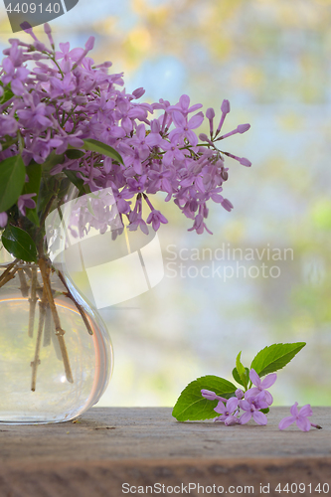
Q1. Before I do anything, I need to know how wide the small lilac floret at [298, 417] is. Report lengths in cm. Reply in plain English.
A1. From the image, the width of the small lilac floret at [298, 417] is estimated at 1.5 cm.

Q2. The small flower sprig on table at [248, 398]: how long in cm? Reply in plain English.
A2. The object referred to as the small flower sprig on table at [248, 398] is roughly 6.6 cm long.

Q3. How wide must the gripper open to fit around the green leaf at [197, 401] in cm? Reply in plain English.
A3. The width across the green leaf at [197, 401] works out to 1.9 cm.

